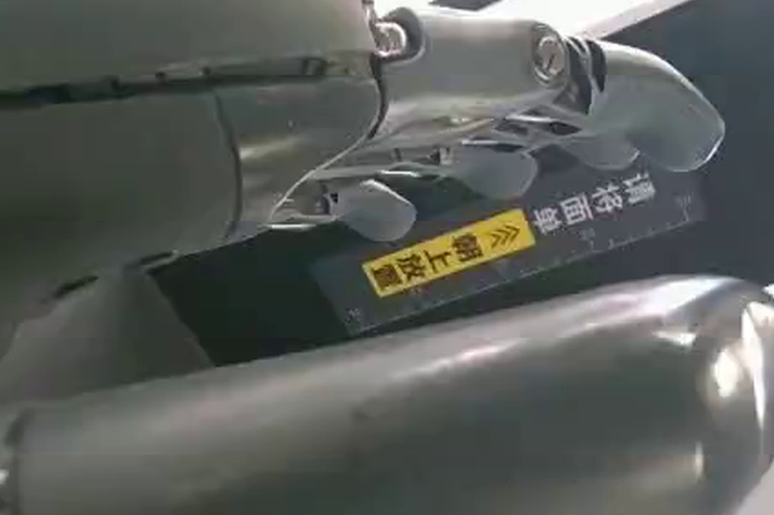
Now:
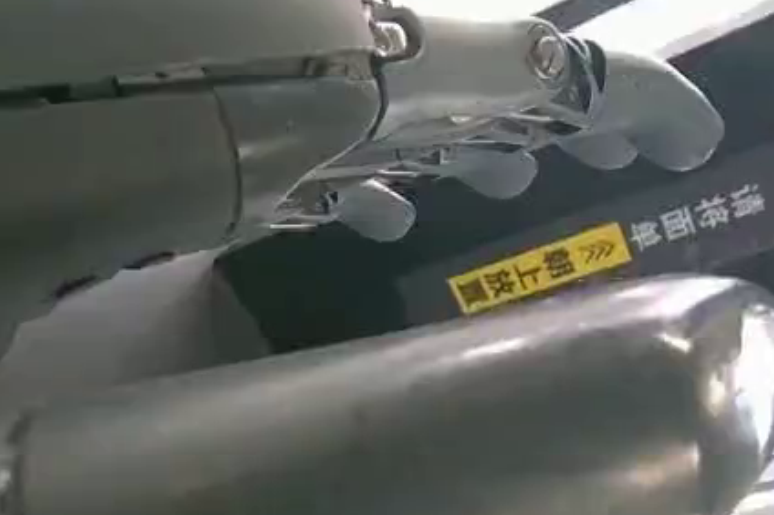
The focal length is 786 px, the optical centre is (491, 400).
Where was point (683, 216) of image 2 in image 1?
[581, 202]
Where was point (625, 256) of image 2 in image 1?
[529, 240]
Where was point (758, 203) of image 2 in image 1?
[649, 190]
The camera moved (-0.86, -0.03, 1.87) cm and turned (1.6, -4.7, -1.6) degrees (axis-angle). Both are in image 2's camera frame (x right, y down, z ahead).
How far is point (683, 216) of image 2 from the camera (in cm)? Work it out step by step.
Match in image 1: (581, 202)
Lens distortion: small
Without the rotation = (581, 202) rotated by (-1.6, 4.7, 1.6) degrees = (652, 226)
Shift in x = 652 − 683 = -31 px
Pixels from centre = 652 − 491 = 161 px
Depth = (focal length × move right − pixels from centre × move ahead) / shift = (786 × (-0.86) − 161 × 1.87) / (-31) = (-675.96 − 301.07) / (-31) = -977.03 / (-31) = 31.5 cm
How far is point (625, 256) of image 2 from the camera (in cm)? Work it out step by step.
Match in image 1: (529, 240)
Lens distortion: small
Without the rotation = (529, 240) rotated by (-1.6, 4.7, 1.6) degrees = (598, 264)
Shift in x = 598 − 625 = -27 px
Pixels from centre = 598 − 491 = 107 px
Depth = (focal length × move right − pixels from centre × move ahead) / shift = (786 × (-0.86) − 107 × 1.87) / (-27) = (-675.96 − 200.09) / (-27) = -876.05 / (-27) = 32.4 cm
